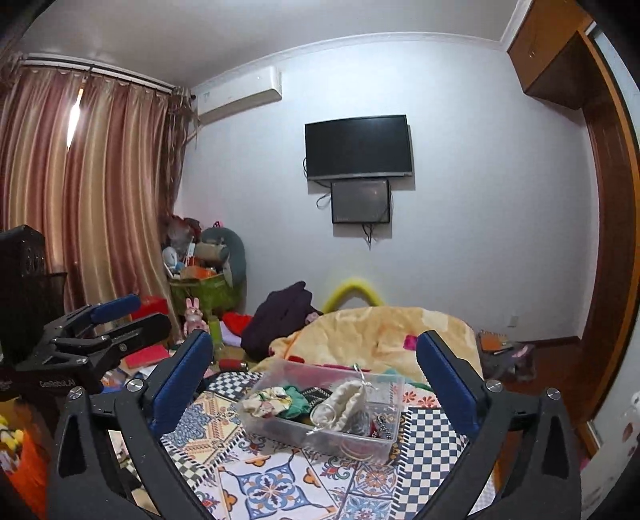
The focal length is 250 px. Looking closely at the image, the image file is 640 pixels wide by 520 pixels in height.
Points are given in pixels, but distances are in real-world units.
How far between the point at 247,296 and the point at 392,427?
6.225ft

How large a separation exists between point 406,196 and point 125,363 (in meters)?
1.868

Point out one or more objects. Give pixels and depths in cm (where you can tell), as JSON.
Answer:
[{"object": "bin", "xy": [320, 404]}, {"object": "pouch", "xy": [344, 402], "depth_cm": 32.6}]

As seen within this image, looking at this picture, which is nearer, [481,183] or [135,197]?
[481,183]

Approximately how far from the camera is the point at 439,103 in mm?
1317

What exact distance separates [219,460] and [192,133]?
2630 millimetres

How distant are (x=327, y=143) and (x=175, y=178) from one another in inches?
58.73

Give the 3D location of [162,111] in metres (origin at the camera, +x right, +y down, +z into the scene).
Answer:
(-1.449, -1.493, 1.713)

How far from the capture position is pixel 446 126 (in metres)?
1.345

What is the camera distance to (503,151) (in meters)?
1.225

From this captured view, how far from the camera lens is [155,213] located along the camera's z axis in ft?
5.848

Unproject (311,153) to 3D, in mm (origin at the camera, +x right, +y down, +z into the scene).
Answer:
(-4, -803, 1641)

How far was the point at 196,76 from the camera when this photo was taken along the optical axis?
1.696m

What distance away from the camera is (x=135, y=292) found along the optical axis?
5.218 feet

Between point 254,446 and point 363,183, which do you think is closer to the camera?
point 254,446

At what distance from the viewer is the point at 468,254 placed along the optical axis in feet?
4.820

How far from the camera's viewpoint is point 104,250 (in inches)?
52.59

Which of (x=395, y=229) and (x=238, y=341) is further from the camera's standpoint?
(x=395, y=229)
